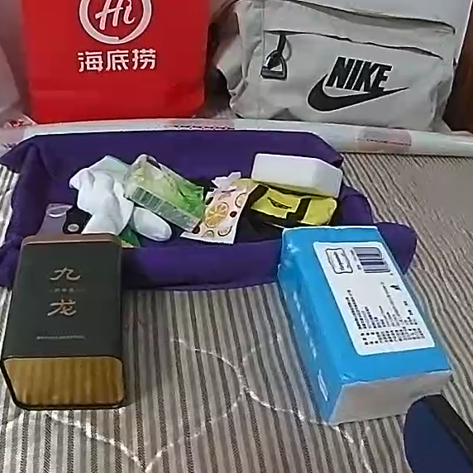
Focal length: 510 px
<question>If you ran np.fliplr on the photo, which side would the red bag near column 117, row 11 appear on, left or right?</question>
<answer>right</answer>
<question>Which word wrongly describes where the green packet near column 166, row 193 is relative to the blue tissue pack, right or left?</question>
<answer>right</answer>
